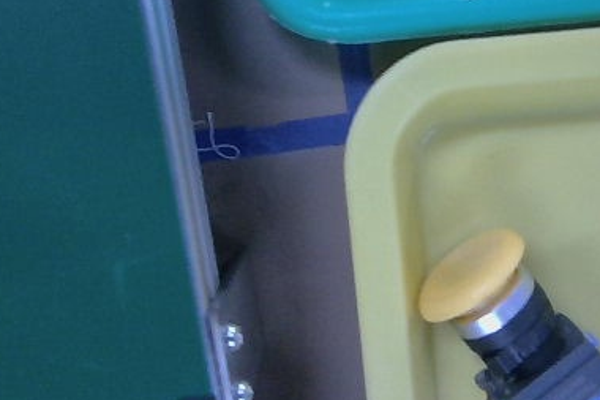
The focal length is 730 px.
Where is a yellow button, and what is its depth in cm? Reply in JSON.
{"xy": [477, 269], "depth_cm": 21.6}
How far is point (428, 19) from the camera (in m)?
0.214
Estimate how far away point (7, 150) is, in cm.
16.8
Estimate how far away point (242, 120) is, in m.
0.240
